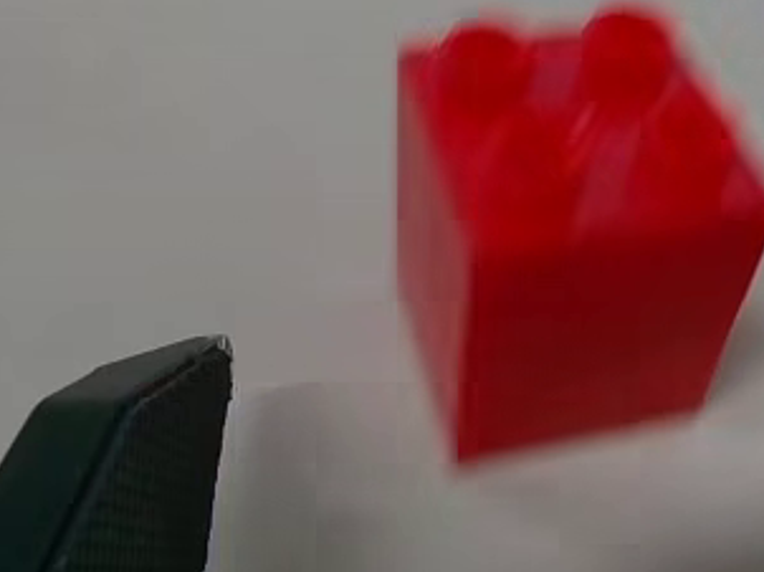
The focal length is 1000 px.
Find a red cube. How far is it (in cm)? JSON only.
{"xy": [580, 229], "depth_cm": 8.8}
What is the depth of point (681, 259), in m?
0.094
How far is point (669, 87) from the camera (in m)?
0.100
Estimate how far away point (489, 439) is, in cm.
10.9
